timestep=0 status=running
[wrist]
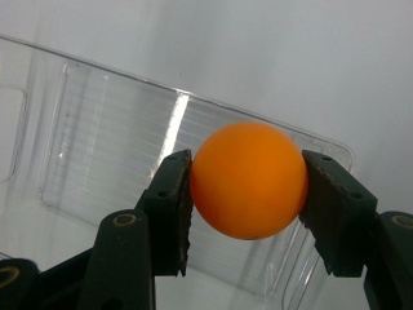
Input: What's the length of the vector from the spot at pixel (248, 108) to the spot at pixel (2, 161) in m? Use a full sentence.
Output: Going straight from the spot at pixel (248, 108) to the spot at pixel (2, 161) covers 0.278 m.
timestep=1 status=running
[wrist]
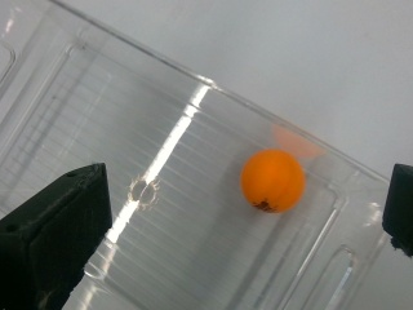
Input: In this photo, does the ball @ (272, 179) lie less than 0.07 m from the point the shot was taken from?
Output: no
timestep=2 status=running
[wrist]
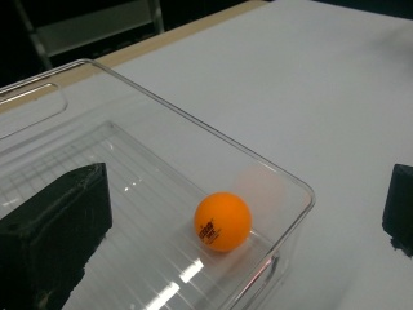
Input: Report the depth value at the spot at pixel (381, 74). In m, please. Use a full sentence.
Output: In this image, the depth of the spot at pixel (381, 74) is roughly 0.383 m.
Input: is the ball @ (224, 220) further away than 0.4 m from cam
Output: no
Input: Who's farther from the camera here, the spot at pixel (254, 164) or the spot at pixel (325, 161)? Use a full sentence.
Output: Of the two, the spot at pixel (254, 164) and the spot at pixel (325, 161), the farther is the spot at pixel (325, 161).
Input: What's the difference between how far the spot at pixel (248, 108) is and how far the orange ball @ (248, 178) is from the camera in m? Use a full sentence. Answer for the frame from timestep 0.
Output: The spot at pixel (248, 108) sits deeper in the scene than the orange ball @ (248, 178), by 0.165 m.
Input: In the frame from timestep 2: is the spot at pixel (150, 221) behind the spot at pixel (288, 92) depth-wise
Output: no
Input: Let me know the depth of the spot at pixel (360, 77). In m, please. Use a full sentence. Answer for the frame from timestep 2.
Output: Relative to the camera, the spot at pixel (360, 77) sits at a depth of 0.379 m.
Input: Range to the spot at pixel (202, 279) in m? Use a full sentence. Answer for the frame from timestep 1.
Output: The spot at pixel (202, 279) lies at roughly 0.208 m from the camera.
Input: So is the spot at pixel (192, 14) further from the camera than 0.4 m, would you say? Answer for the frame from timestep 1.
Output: no
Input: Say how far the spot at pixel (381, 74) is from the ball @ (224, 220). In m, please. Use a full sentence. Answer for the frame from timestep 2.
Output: As the crow flies, the spot at pixel (381, 74) to the ball @ (224, 220) is 0.348 m.
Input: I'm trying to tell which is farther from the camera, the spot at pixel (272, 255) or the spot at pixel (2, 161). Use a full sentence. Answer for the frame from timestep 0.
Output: Between the spot at pixel (272, 255) and the spot at pixel (2, 161), the more distant from the lens is the spot at pixel (2, 161).
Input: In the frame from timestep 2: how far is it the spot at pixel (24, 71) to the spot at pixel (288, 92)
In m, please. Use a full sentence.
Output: The distance separating the spot at pixel (24, 71) and the spot at pixel (288, 92) is roughly 1.391 m.
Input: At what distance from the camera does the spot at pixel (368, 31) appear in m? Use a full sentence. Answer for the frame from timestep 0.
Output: The depth of the spot at pixel (368, 31) is 0.207 m.
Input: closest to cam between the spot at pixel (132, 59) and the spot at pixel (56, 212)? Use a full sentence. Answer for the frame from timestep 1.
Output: Looking at the spot at pixel (132, 59) and the spot at pixel (56, 212), the camera sits closer to the spot at pixel (56, 212).
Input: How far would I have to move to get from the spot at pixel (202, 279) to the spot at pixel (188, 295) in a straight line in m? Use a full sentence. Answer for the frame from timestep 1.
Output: The real-world distance between the spot at pixel (202, 279) and the spot at pixel (188, 295) is approximately 0.015 m.
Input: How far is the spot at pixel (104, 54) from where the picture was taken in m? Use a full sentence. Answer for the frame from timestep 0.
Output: The spot at pixel (104, 54) sits 0.270 m from the camera.
